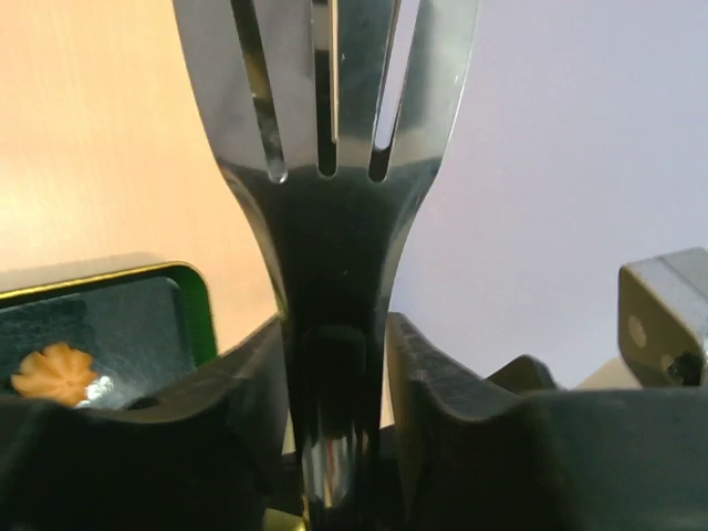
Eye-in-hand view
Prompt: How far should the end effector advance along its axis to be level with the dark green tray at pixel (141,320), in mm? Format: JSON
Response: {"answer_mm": 84}

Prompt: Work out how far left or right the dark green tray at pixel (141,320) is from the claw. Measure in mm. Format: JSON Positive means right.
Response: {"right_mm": -147}

